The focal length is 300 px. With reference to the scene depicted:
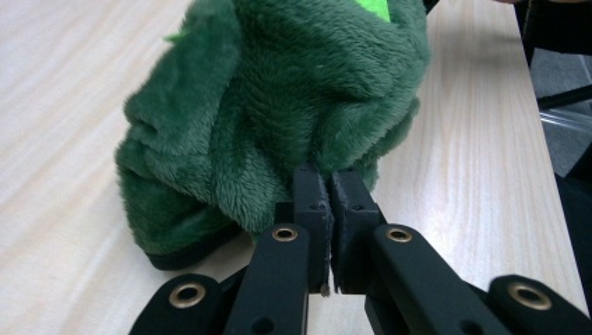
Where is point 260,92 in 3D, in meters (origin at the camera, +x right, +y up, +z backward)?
(-0.014, 0.028, -0.115)

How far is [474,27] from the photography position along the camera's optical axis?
0.289 meters

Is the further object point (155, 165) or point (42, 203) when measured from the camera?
point (42, 203)

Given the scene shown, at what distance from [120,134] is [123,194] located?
2.88 inches

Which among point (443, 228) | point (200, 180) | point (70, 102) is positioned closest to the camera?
point (200, 180)

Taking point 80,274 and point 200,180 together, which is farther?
point 80,274

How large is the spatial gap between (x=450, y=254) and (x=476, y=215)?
0.105 ft

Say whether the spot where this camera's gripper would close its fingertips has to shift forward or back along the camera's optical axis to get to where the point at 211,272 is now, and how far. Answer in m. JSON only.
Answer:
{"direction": "forward", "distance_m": 0.026}

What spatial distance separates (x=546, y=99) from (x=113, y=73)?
55.68 inches

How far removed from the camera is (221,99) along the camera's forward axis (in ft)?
0.392

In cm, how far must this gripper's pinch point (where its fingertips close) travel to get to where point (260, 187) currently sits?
2.5

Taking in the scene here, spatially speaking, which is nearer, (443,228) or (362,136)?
(362,136)

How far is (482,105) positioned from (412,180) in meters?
0.099

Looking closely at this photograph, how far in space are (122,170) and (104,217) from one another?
0.155 ft

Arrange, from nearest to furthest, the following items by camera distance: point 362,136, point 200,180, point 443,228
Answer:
point 362,136 < point 200,180 < point 443,228

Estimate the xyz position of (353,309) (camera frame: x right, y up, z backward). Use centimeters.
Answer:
(2.6, -6.4, -13.7)

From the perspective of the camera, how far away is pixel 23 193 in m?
0.159

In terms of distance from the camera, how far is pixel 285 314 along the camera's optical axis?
0.050 metres

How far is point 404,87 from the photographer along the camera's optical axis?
0.346 ft

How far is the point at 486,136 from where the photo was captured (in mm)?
206

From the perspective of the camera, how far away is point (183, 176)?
116mm

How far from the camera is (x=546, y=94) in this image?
1221 millimetres

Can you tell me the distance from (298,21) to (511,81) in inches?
8.82

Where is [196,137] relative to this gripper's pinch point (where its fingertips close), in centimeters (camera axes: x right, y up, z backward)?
(-4.8, 1.9, -0.4)

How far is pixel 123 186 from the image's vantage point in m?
0.127

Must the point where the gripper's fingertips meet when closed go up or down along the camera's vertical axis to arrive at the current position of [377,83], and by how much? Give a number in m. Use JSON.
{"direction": "up", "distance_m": 0.037}

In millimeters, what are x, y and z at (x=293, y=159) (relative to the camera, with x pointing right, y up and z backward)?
(-1, 3, -109)
